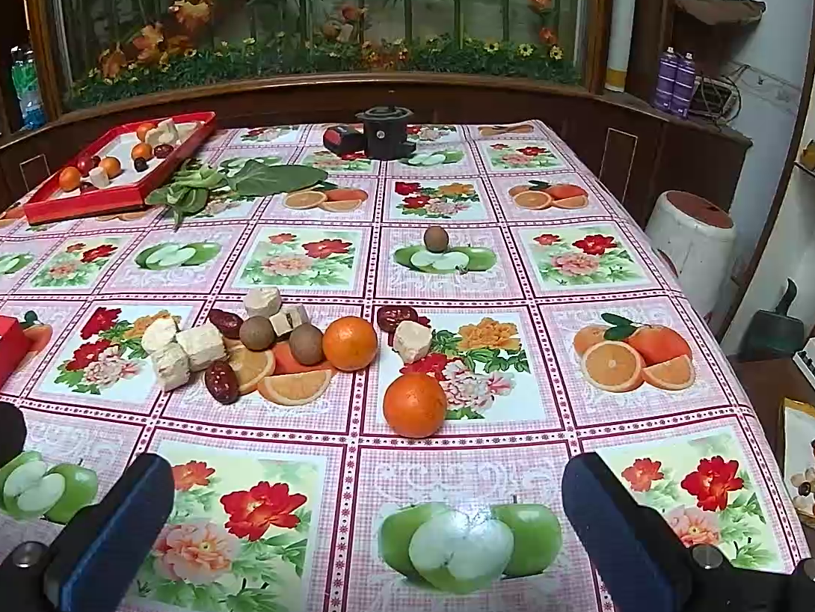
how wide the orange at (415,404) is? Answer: ~3.1 cm
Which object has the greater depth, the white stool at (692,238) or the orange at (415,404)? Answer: The white stool
